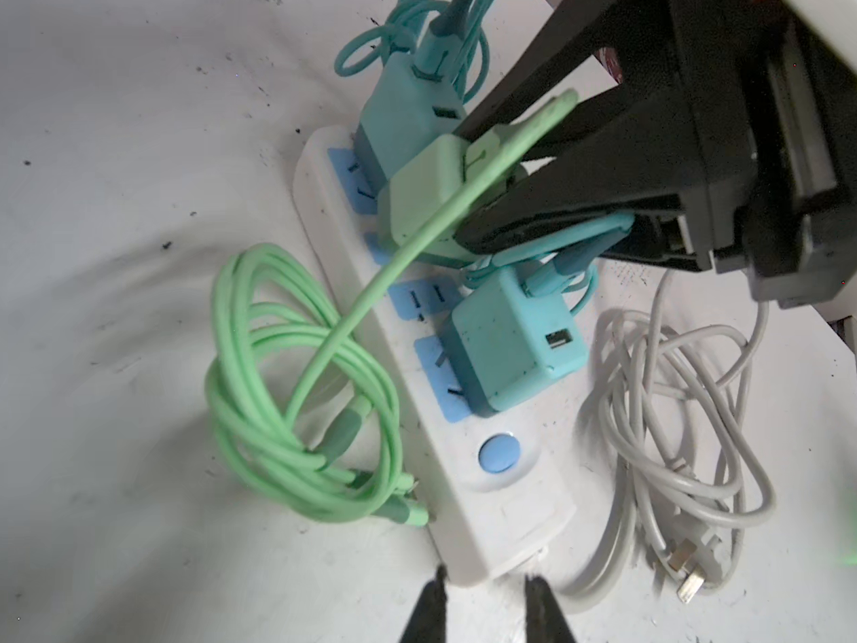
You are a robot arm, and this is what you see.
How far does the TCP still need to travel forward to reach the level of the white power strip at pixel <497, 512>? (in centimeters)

5.9 cm

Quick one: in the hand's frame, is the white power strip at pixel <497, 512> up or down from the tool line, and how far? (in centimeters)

4.0 cm down

